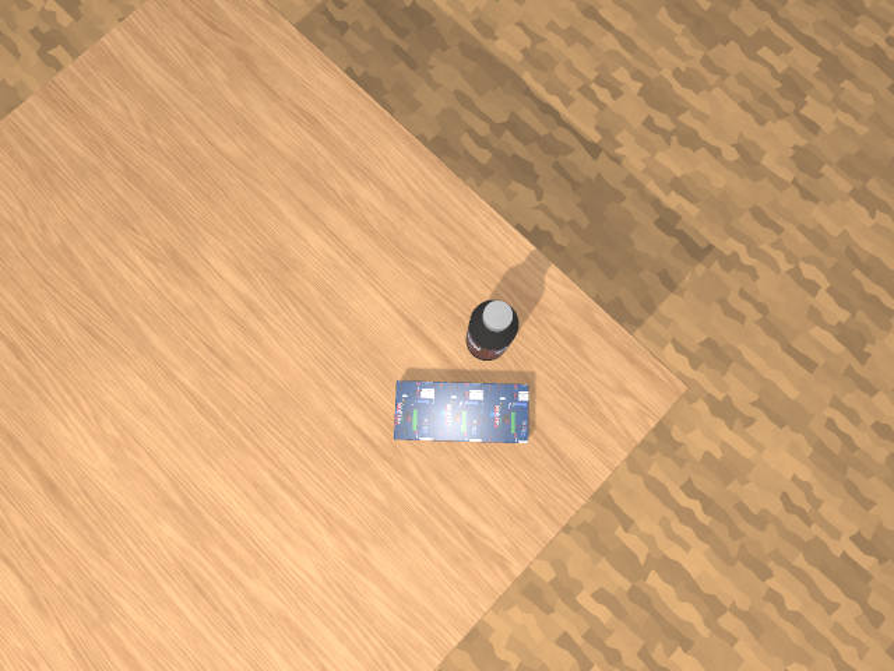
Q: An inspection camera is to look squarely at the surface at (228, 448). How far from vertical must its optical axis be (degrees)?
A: 0
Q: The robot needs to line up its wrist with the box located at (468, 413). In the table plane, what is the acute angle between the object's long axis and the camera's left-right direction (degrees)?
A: 2
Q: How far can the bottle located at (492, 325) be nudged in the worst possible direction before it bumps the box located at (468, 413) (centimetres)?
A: 3
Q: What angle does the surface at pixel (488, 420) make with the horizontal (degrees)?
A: 0
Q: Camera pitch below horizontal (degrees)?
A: 80
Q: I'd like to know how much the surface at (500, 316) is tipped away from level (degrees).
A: 1
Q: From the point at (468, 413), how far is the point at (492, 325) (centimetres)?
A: 15
